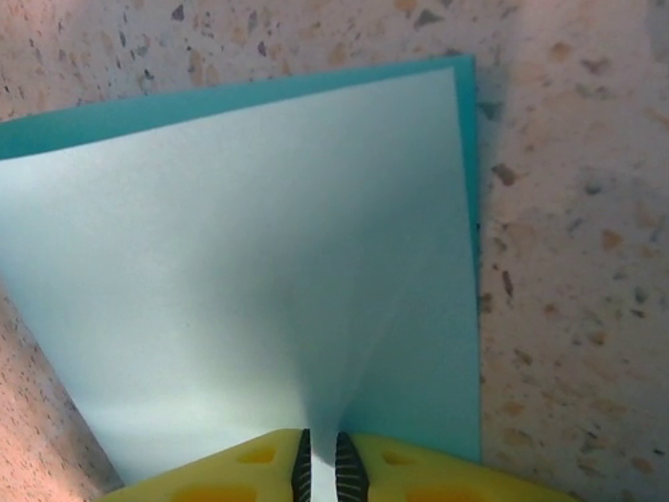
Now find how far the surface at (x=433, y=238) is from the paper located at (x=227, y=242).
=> 3.3 centimetres
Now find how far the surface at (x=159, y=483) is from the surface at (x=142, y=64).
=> 6.9 centimetres
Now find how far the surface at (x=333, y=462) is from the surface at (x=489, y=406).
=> 3.4 centimetres
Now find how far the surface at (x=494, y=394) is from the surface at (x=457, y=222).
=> 2.5 centimetres
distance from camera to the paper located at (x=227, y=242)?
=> 8.1 centimetres
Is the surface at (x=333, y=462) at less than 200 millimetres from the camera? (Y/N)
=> Y
